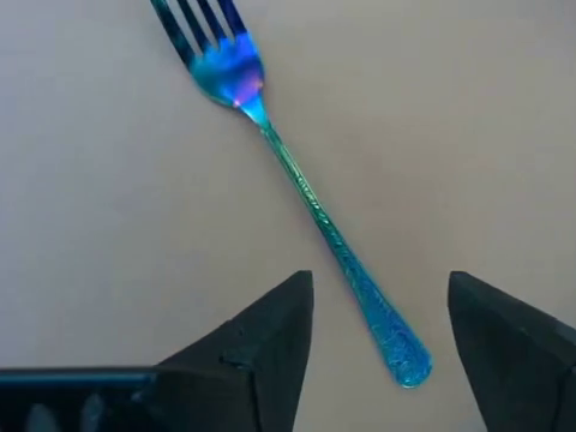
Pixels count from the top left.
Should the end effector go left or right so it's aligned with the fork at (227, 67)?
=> left
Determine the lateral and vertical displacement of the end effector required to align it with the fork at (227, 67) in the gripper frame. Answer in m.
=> 0.050 metres to the left, then 0.059 metres up
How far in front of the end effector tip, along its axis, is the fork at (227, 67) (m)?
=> around 0.042 metres
